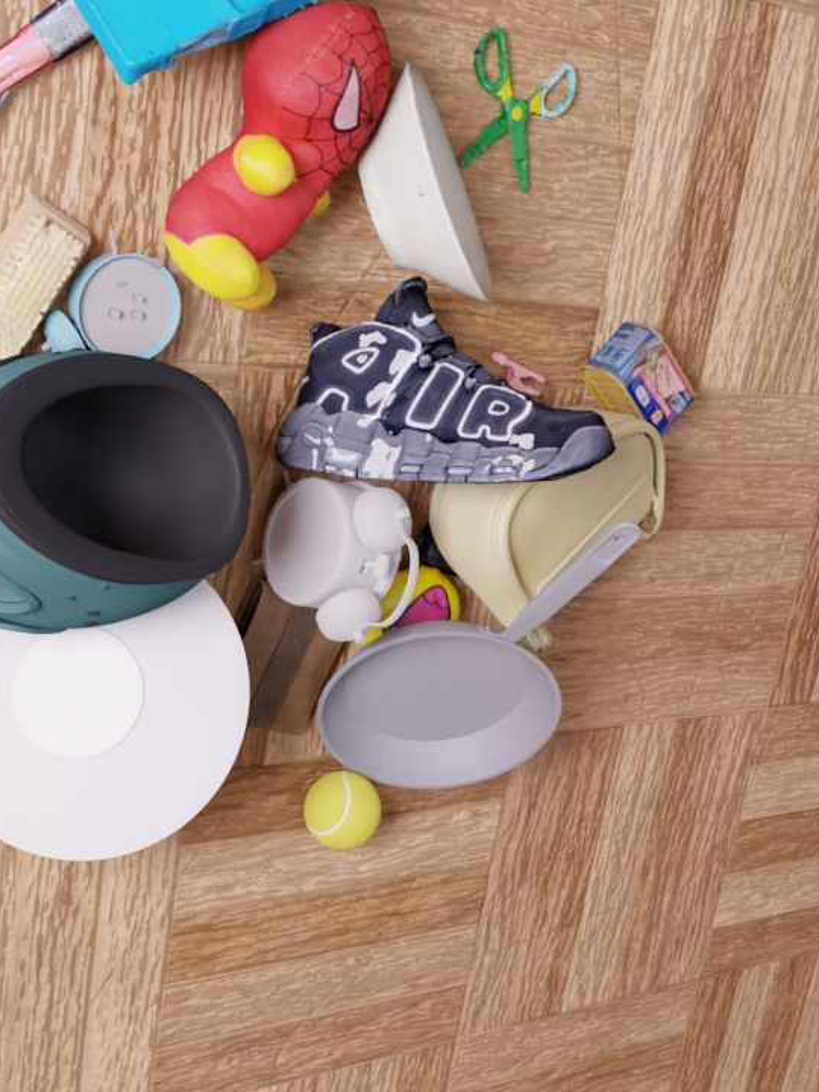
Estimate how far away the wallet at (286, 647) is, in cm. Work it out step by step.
Edge pixels: (267, 583), (267, 730)
Physical size across the view ≈ 11.8 cm
Size in the image = 730 - 583 = 147 px
Focal length ≈ 1390 px
Depth = focal length × physical size / size in the image = 1390 × 11.8 / 147 = 111.6 cm
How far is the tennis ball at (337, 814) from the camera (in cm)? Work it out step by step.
Edge pixels: (342, 769), (342, 850)
Physical size across the view ≈ 6.8 cm
Size in the image = 850 - 769 = 81 px
Depth = focal length × physical size / size in the image = 1390 × 6.8 / 81 = 116.7 cm
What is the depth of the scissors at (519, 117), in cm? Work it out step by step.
Edge pixels: (576, 69), (518, 185)
Physical size across the view ≈ 10.1 cm
Size in the image = √((576 - 518)² + (185 - 69)²) = 130 px
Depth = focal length × physical size / size in the image = 1390 × 10.1 / 130 = 108.0 cm
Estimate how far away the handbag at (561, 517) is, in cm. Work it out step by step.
Edge pixels: (439, 553), (665, 450)
Physical size across the view ≈ 20.6 cm
Size in the image = √((665 - 439)² + (553 - 450)²) = 248 px
Depth = focal length × physical size / size in the image = 1390 × 20.6 / 248 = 115.5 cm
